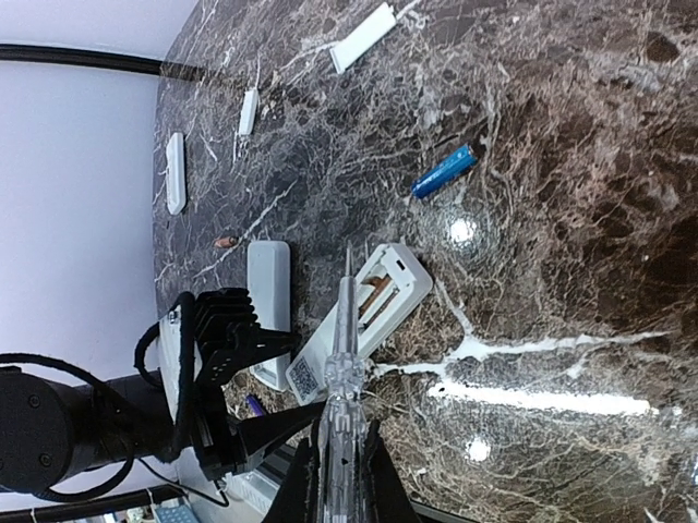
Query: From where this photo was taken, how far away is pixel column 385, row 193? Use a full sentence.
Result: The distance from the camera to pixel column 385, row 193 comes out to 233 mm.
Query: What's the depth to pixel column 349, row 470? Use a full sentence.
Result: From the lens, pixel column 349, row 470 is about 74 mm away.
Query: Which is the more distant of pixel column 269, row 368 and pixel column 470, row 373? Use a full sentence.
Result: Comparing how far pixel column 269, row 368 and pixel column 470, row 373 are from the camera, the farther is pixel column 269, row 368.
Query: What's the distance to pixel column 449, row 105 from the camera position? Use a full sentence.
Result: The distance from the camera to pixel column 449, row 105 is 193 mm.
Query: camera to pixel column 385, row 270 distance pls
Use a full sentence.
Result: Measured from the camera, pixel column 385, row 270 is 218 mm away.
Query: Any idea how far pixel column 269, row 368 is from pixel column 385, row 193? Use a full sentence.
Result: A string stretched from pixel column 269, row 368 to pixel column 385, row 193 would measure 199 mm.
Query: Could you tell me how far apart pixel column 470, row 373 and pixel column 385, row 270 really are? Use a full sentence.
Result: Measured point to point, pixel column 470, row 373 and pixel column 385, row 270 are 76 mm apart.
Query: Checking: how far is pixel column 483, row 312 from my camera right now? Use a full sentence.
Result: The estimated depth of pixel column 483, row 312 from the camera is 183 mm.
